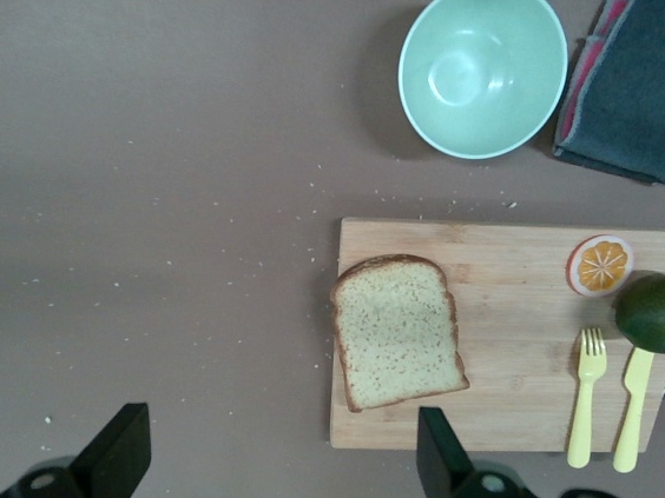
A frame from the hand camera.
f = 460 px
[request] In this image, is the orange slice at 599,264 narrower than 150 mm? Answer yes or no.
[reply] Yes.
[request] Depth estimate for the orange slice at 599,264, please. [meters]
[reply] 0.401 m.
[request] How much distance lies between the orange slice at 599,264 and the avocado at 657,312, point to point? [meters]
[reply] 0.058 m.
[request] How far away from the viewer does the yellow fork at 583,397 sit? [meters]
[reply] 0.442 m.
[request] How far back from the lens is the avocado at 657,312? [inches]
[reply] 14.4 in.
